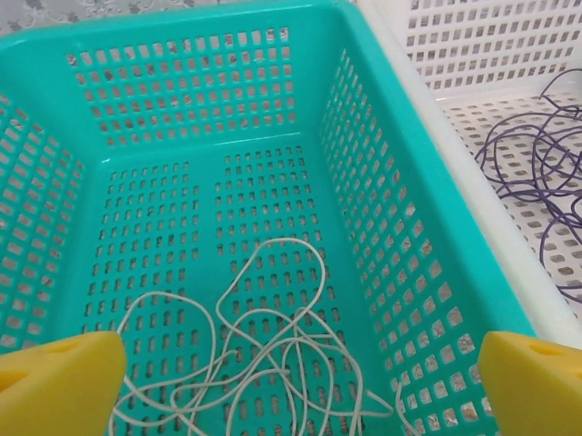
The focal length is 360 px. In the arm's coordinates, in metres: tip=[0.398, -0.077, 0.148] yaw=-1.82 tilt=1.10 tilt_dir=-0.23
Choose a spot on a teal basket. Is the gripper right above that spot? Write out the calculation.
Teal basket: at (173, 140)
Where the gripper would land: (310, 422)
Gap right in the picture ≈ -0.117 m
Gap up in the picture ≈ 0.215 m
Picture right, in the arm's axes = (cos(yaw), sin(yaw)) = (cos(-1.82), sin(-1.82)) = (-0.247, -0.969)
Picture up, in the arm's axes = (-sin(yaw), cos(yaw)) = (0.969, -0.247)
Move = gap right · picture right + gap up · picture up = -0.117 · (-0.247, -0.969) + 0.215 · (0.969, -0.247) = (0.237, 0.060) m
Target = tip + move = (0.398, -0.077) + (0.237, 0.060) = (0.635, -0.017) m
Length of the move = √(0.237² + 0.060²) = 0.244 m
Lined up (within 0.02 m)? 0.244 ≥ 0.02, so no
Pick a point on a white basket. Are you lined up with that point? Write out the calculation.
White basket: at (486, 56)
Where the gripper would land: (310, 422)
Gap right in the picture ≈ 0.162 m
Gap up in the picture ≈ 0.279 m
Picture right, in the arm's axes = (cos(yaw), sin(yaw)) = (cos(-1.82), sin(-1.82)) = (-0.247, -0.969)
Picture up, in the arm's axes = (-sin(yaw), cos(yaw)) = (0.969, -0.247)
Move = gap right · picture right + gap up · picture up = 0.162 · (-0.247, -0.969) + 0.279 · (0.969, -0.247) = (0.230, -0.226) m
Target = tip + move = (0.398, -0.077) + (0.230, -0.226) = (0.628, -0.303) m
Length of the move = √(0.230² + (-0.226)²) = 0.322 m
Lined up (within 0.02 m)? 0.322 ≥ 0.02, so no
